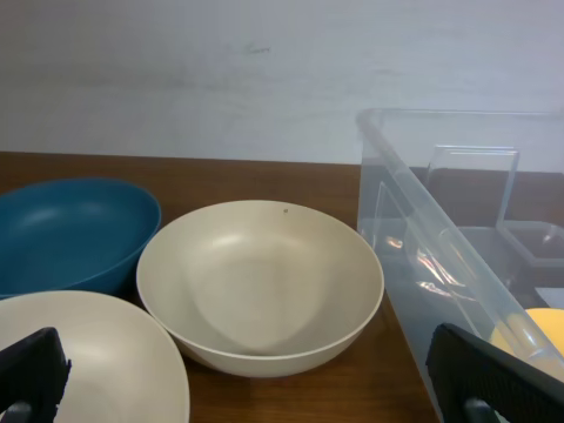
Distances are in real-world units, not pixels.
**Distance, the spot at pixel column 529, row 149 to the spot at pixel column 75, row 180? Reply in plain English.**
The real-world distance between the spot at pixel column 529, row 149 and the spot at pixel column 75, row 180 is approximately 51.7 cm.

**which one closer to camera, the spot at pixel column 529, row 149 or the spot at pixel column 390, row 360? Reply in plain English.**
From the camera's viewpoint, the closer of the spot at pixel column 529, row 149 and the spot at pixel column 390, row 360 is the spot at pixel column 390, row 360.

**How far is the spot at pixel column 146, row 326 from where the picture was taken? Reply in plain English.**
The camera depth at the spot at pixel column 146, row 326 is 25.3 cm.

